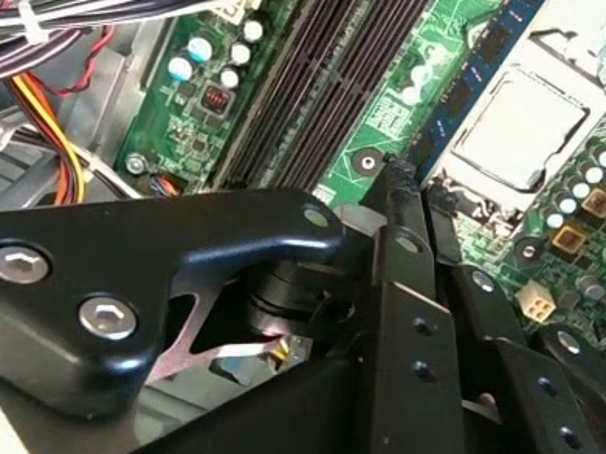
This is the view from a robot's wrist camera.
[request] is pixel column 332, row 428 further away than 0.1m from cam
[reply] No.
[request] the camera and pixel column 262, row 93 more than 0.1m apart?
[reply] Yes.
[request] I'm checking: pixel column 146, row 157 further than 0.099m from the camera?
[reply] Yes.
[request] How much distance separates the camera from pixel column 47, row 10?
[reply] 0.144m.
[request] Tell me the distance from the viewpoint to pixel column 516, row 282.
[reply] 0.246m.
